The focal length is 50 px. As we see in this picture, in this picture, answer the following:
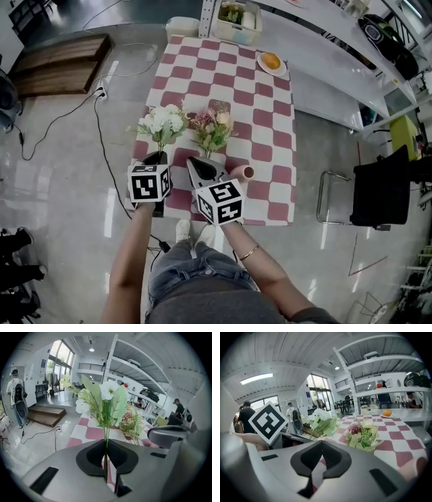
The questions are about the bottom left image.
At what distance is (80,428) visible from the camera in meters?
0.20

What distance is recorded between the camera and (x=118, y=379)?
16.986ft

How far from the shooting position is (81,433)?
0.18m

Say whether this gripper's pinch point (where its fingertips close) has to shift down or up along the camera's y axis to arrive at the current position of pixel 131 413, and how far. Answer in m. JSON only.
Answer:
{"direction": "up", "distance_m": 0.063}

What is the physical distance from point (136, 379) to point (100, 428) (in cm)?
160.8

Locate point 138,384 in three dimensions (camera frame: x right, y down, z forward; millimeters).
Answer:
(2856, -2600, 3379)

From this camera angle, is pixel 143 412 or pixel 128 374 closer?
pixel 128 374

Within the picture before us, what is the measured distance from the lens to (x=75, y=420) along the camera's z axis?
1.33 metres

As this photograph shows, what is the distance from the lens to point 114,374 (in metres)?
4.81

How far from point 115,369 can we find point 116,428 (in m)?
1.29

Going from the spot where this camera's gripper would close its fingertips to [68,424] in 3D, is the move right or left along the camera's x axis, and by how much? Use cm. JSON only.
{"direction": "left", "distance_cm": 100.4}

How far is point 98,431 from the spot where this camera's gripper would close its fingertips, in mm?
114

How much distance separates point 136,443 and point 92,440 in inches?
7.45

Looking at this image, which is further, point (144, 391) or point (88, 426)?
point (144, 391)

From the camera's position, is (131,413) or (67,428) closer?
(131,413)

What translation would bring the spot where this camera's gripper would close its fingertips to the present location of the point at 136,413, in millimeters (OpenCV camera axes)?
(128, -60, 92)

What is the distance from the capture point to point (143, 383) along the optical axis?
3.781 ft

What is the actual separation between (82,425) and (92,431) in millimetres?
56

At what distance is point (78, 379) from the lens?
4257 millimetres

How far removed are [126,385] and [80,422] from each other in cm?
89.5

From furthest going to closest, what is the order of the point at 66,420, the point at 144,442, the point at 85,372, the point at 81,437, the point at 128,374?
the point at 85,372 > the point at 66,420 > the point at 128,374 > the point at 144,442 > the point at 81,437

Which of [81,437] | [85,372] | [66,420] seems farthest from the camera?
[85,372]

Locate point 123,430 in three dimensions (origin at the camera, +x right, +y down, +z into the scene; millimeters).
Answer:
(83, 71, 221)

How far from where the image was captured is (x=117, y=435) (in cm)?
21.5

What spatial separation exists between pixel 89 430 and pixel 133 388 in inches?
200.85

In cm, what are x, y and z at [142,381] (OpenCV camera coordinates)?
(101.7, -90.7, 102.3)

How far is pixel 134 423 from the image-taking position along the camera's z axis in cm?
20.0
